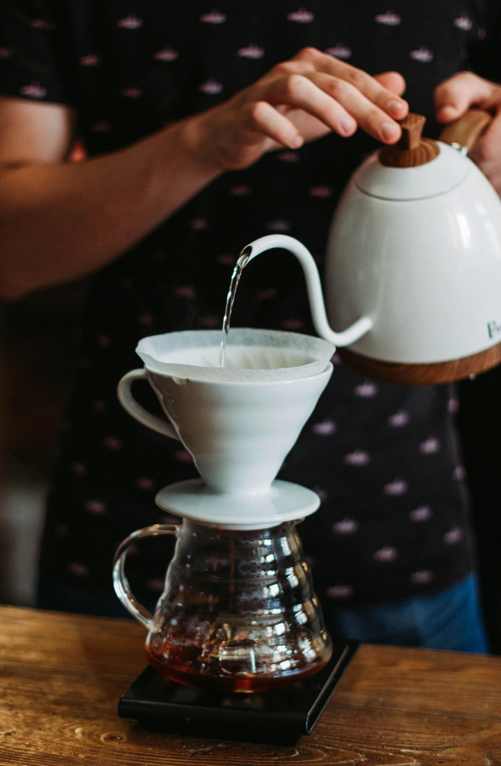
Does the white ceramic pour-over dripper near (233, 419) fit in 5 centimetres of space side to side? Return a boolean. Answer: false
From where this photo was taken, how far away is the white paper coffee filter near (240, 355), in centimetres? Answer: Somewhere near 74.3 centimetres.
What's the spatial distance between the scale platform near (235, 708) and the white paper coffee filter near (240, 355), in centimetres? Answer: It comes to 22.1 centimetres.
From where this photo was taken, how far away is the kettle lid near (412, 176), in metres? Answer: Estimated at 0.737 metres.
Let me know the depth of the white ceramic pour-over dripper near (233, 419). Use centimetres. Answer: I'd say 66.1 centimetres.
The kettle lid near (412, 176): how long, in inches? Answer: Probably 2.9 inches.
